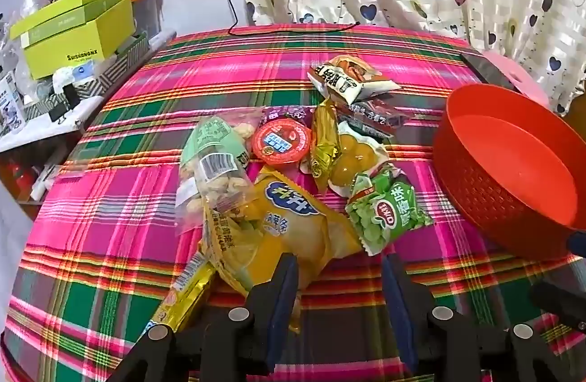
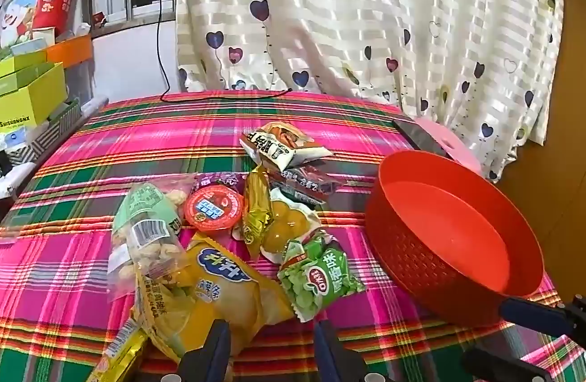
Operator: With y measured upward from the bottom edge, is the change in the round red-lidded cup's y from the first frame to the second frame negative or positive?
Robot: Negative
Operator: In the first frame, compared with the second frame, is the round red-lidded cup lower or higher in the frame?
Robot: Higher
